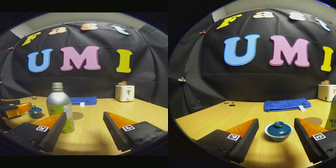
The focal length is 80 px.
### is the camera less than 0.08 metres away from the small white teacup at [278, 138]
Yes or no?
No.

### is the camera less than 0.3 metres away from the white toaster at [327, 92]
Yes or no?
No.

### is the camera less than 0.7 metres away from the folded blue towel at [287, 104]
Yes or no?
Yes.

### is the camera less than 1 metre away from point [224, 110]
Yes or no?
Yes.

### is the camera less than 0.49 metres away from the table at [220, 116]
Yes or no?
Yes.

### is the camera less than 0.09 metres away from the round brown coaster at [313, 121]
Yes or no?
No.

### From where this photo was taken, how far away is point [281, 133]?
Roughly 0.138 metres.

